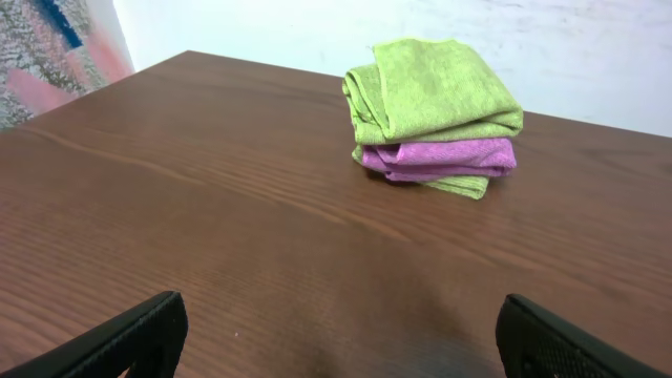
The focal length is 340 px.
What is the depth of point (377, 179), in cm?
39.0
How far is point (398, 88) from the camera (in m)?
0.323
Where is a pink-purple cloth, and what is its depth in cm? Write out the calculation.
Location: (416, 161)
Edge pixels: (363, 164), (513, 156)
Size in the image = sqrt((513 - 363)^2 + (164 - 156)^2) = 150 px
Physical size ≈ 14.7 cm
Depth = focal length * physical size / size in the image = 340 * 14.7 / 150 = 33.3 cm
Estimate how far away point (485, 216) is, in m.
0.349
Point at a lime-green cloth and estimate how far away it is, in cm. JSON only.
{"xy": [467, 185], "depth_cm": 36.0}
